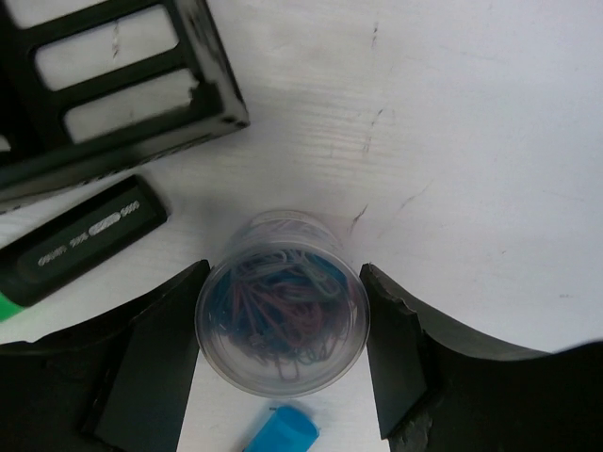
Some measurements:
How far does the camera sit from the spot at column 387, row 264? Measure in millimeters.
approximately 179 mm
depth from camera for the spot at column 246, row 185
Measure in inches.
approximately 7 in
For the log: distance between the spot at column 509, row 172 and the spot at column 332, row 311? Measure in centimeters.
approximately 12 cm
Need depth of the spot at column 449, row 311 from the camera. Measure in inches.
approximately 7 in
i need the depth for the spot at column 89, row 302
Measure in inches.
approximately 7 in
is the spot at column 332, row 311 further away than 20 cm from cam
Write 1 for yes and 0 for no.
0
